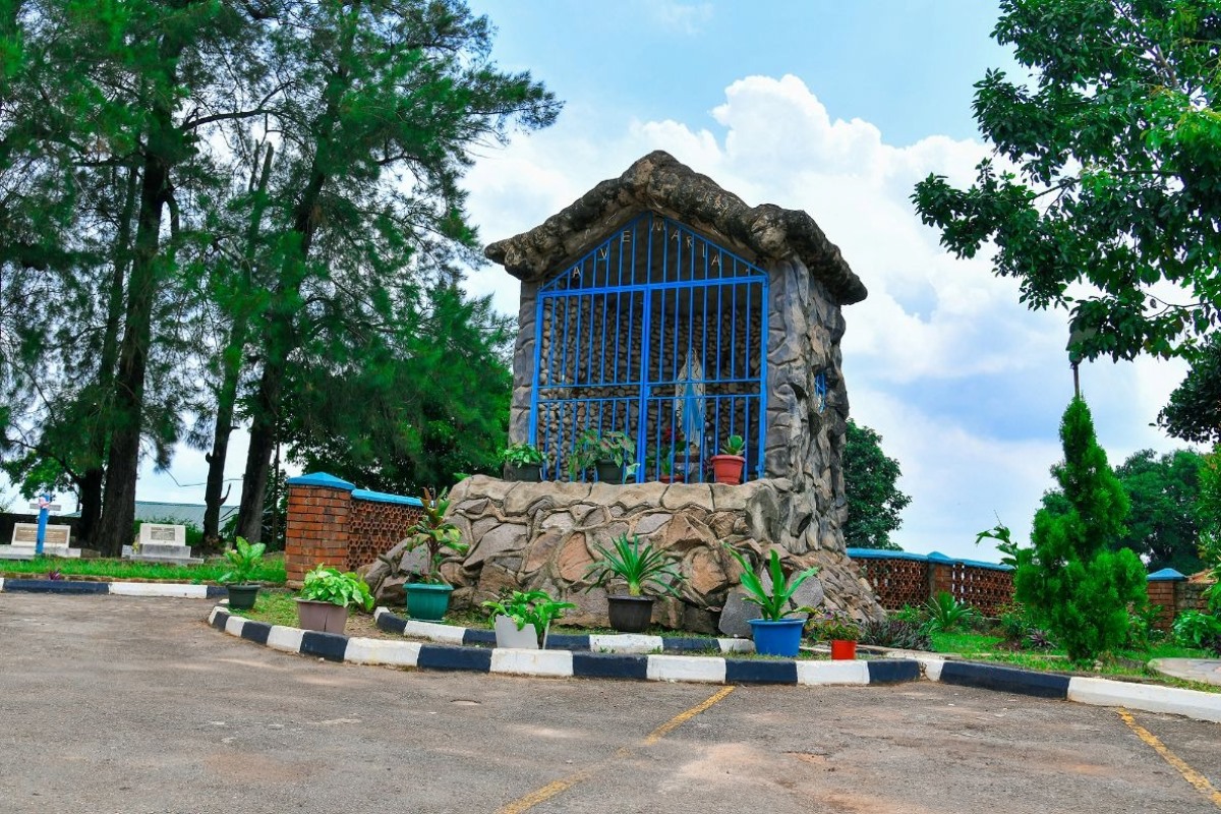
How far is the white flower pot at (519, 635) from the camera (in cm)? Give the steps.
Opposite edges: (494, 633), (537, 634)
Physical size ~ 28.4 cm
Size in the image = sqrt((537 - 494)**2 + (634 - 633)**2) = 43 px
Focal length ~ 1110 px
Distance = focal length * physical size / size in the image = 1110 * 28.4 / 43 = 733.1 cm
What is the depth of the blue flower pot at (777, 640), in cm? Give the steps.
Opposite edges: (749, 621), (805, 621)
Physical size ~ 39.2 cm
Size in the image = 805 - 749 = 56 px
Distance = focal length * physical size / size in the image = 1110 * 39.2 / 56 = 777.0 cm
